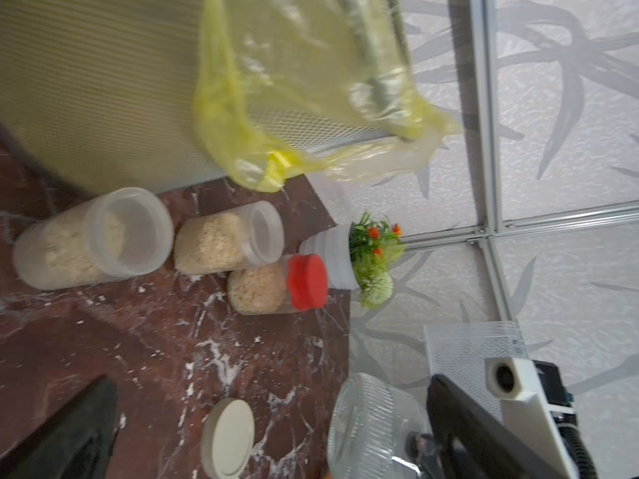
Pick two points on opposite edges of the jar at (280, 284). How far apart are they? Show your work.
Physical size ≈ 13.7 cm
Opposite edges: (228, 294), (327, 277)
Size in pixels = √((327 − 228)² + (294 − 277)²) = 100 px
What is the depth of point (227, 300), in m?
0.436
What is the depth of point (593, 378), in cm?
59.8
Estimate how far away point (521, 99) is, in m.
0.561
